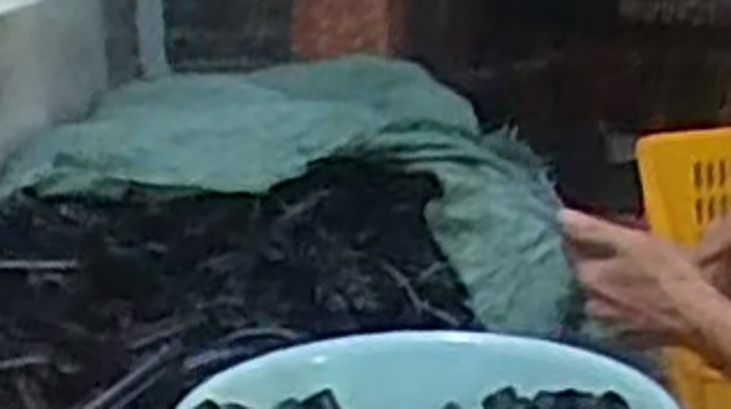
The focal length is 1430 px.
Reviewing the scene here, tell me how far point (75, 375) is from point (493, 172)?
1.320 feet

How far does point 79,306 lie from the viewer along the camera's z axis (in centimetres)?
111.7

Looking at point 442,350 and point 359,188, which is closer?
point 442,350

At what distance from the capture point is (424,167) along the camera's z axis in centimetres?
124.5

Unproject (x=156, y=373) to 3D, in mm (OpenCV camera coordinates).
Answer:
(-154, 124, 1042)

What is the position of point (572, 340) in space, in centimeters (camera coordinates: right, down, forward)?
(14.1, 9.4, 99.5)

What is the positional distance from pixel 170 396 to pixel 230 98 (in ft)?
1.312

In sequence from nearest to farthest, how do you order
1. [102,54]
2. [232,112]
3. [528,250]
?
[528,250] → [232,112] → [102,54]

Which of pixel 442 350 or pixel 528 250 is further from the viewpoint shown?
pixel 528 250

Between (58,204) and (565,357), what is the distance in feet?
1.586

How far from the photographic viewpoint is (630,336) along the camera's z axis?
95.8 centimetres

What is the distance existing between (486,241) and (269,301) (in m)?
0.190

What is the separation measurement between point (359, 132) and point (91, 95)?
32.3 cm

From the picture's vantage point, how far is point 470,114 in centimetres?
128.9

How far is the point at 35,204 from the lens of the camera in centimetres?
120.2

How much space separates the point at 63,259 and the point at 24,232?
59mm

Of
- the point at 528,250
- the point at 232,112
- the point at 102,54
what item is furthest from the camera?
the point at 102,54

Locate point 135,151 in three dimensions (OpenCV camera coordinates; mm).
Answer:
(-210, -49, 1301)

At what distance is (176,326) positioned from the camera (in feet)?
3.639

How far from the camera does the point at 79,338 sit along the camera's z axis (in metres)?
1.086

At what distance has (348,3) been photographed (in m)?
2.778

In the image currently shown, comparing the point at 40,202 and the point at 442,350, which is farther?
the point at 40,202

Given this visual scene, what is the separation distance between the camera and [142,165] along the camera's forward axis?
127.6 cm
